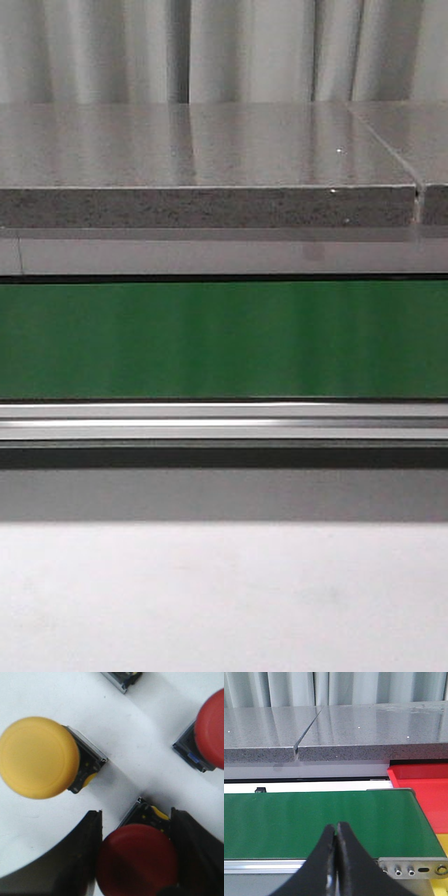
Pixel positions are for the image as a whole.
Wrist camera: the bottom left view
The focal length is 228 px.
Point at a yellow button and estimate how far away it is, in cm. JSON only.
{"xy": [38, 757], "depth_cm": 10.4}
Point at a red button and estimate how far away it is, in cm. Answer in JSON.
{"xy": [138, 860], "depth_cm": 10.0}
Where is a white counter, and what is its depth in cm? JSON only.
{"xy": [140, 732], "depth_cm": 17.6}
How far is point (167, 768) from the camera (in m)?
0.18
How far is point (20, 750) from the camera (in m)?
0.10
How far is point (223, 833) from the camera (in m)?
0.18
